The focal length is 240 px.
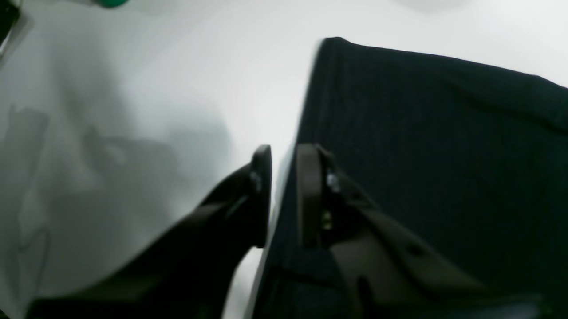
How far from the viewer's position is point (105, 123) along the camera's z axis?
243mm

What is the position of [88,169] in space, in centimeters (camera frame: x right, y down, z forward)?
(-19.6, 0.7, 23.4)

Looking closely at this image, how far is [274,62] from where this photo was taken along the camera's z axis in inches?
9.01

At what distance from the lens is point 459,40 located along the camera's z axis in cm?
20.6

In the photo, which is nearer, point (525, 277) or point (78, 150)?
point (525, 277)

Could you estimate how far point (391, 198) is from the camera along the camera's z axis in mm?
195

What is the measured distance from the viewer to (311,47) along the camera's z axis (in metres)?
0.226

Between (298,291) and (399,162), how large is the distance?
0.435 feet

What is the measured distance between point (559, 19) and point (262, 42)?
256 millimetres

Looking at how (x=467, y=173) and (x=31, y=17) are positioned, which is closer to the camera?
(x=467, y=173)

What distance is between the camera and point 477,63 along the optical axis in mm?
203

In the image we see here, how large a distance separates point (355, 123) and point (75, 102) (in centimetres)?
29.0

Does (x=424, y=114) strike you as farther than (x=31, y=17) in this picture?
No

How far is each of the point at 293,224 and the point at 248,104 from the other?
0.116 metres

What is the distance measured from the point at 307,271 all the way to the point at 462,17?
25.5 centimetres

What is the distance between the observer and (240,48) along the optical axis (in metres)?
0.237

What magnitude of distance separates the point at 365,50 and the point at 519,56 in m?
0.125

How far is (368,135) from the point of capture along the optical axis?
0.675ft

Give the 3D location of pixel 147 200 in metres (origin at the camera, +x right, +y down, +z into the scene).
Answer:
(-0.130, 0.036, 0.221)

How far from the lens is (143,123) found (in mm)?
237

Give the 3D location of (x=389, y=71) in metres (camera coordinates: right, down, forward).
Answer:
(0.089, -0.080, 0.212)
